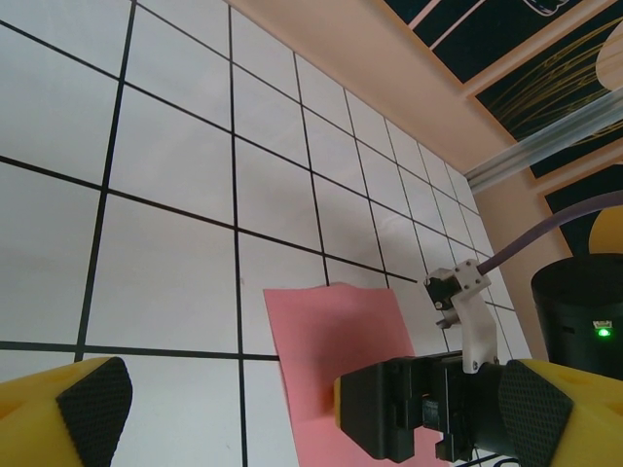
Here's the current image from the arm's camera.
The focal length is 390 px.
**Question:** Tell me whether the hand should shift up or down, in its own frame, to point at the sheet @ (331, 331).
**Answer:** down

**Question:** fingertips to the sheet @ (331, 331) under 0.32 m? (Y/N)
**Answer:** Y

